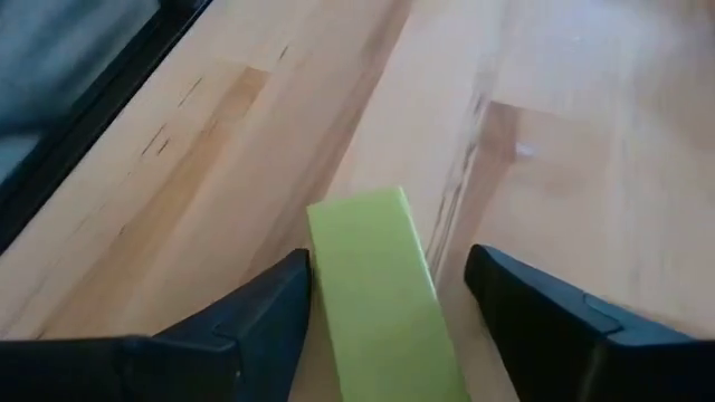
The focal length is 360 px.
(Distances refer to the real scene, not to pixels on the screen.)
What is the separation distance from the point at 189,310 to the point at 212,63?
0.300 feet

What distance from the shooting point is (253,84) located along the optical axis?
0.132 meters

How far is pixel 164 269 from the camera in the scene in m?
0.105

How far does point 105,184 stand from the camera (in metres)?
0.117

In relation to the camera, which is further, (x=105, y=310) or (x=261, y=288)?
(x=105, y=310)

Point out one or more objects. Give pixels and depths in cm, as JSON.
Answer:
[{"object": "light green bar block", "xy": [380, 292], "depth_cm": 8.7}]

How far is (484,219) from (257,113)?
0.083 metres

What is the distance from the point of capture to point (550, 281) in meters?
0.081

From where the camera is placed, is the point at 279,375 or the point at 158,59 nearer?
the point at 279,375

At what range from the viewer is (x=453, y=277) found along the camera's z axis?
0.099m

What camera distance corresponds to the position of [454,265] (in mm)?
99

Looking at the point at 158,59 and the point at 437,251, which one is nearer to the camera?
the point at 437,251

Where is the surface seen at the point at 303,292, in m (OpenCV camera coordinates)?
(-0.016, 0.023, 0.093)

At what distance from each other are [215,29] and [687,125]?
171 mm

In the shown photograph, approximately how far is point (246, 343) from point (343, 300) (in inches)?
1.13

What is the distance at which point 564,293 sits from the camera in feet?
0.246

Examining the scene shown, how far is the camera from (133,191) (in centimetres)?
11.6

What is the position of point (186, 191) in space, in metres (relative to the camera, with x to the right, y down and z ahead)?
(-0.057, -0.003, 0.115)
